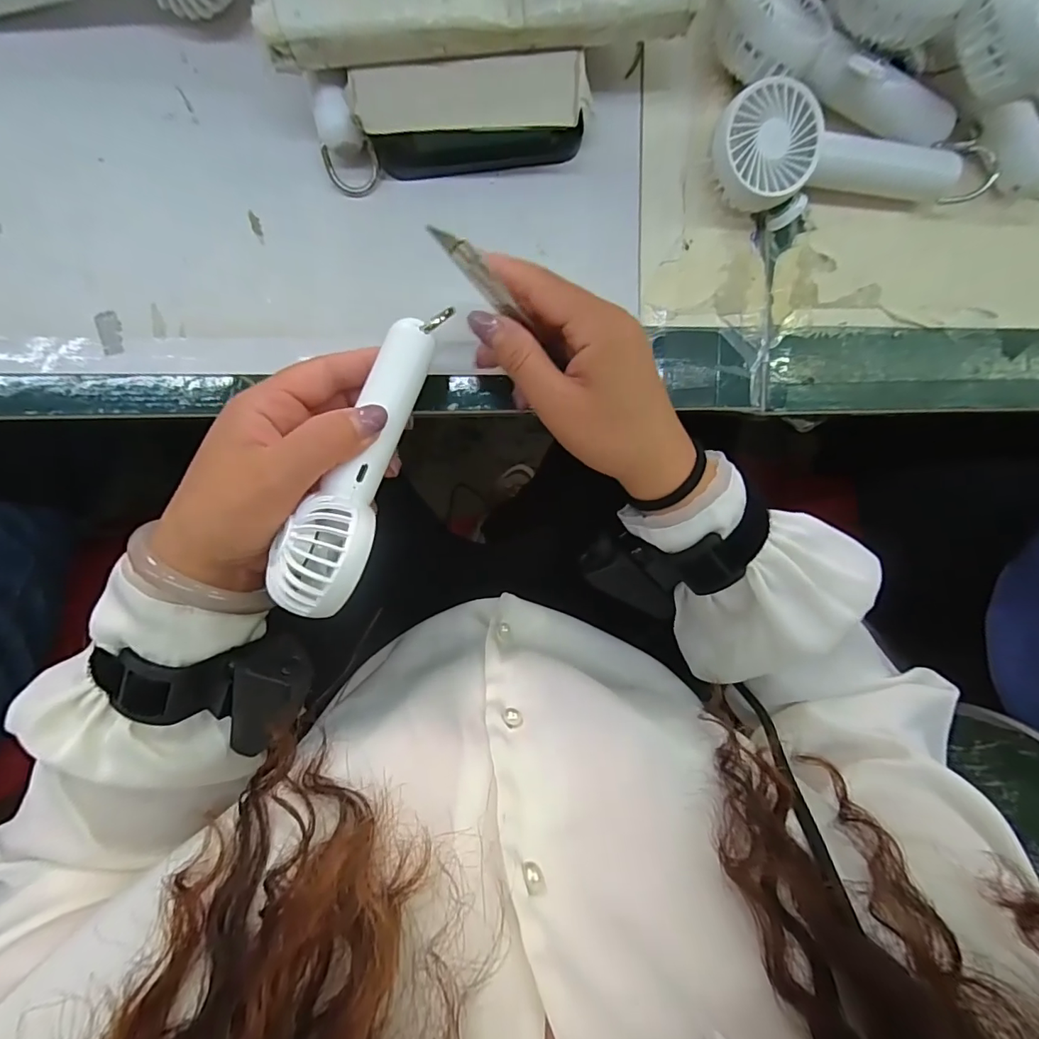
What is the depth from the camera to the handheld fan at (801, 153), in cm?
27.5
